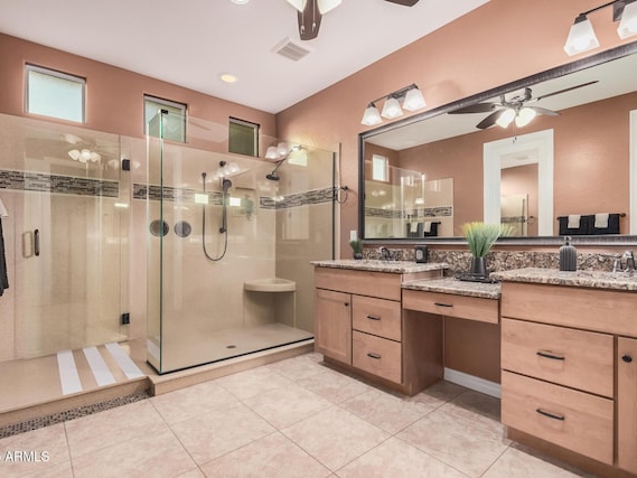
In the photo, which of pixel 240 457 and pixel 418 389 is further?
pixel 418 389

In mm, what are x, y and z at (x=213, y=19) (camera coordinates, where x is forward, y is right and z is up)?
(2521, -798, 1674)

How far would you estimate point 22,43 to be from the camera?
2839mm

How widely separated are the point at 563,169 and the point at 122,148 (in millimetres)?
3677

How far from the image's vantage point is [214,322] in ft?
11.4

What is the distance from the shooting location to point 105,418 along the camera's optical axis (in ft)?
6.72

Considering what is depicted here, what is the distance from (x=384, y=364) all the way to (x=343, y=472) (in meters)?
0.86

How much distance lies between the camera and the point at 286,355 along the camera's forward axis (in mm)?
3024

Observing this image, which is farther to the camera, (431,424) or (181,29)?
(181,29)

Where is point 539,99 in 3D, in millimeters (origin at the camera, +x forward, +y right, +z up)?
(2013, 1391, 879)

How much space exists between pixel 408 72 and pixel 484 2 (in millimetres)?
690

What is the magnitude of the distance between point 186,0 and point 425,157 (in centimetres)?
209

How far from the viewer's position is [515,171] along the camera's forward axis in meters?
2.12

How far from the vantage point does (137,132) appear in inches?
132

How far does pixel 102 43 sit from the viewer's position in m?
2.86

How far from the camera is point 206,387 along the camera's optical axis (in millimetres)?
2454

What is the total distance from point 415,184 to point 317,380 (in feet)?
5.82

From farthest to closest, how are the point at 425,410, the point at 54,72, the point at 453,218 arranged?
the point at 54,72 > the point at 453,218 > the point at 425,410

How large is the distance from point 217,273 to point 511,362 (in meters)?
2.82

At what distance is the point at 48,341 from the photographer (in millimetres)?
2930

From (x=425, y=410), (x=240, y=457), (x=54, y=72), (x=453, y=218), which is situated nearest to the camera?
(x=240, y=457)

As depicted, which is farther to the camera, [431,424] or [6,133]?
[6,133]

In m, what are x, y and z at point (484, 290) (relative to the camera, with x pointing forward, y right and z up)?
(1.81, 0.94, -0.29)
